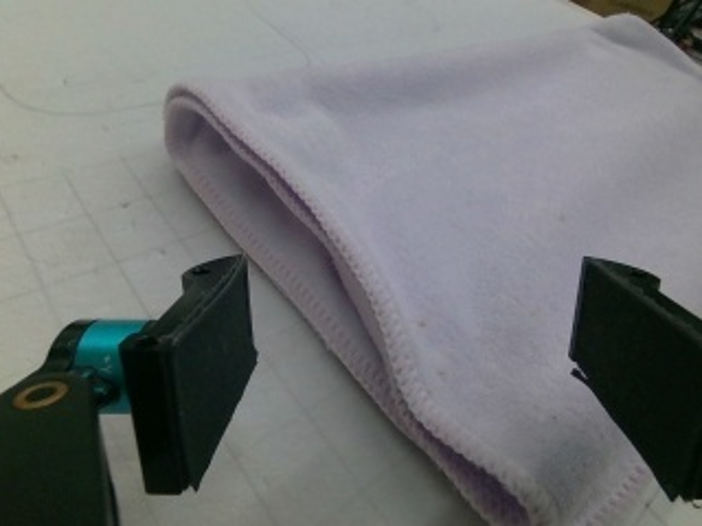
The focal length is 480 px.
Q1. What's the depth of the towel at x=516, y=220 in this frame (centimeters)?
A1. Approximately 18.6 centimeters.

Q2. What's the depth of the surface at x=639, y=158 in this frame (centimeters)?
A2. Approximately 24.0 centimeters.

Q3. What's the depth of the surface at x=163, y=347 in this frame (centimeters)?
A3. Approximately 6.5 centimeters.

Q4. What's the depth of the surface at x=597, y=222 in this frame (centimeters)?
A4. Approximately 19.8 centimeters.

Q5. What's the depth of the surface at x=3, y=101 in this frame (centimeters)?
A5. Approximately 18.8 centimeters.

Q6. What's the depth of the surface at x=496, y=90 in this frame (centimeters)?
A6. Approximately 24.7 centimeters.

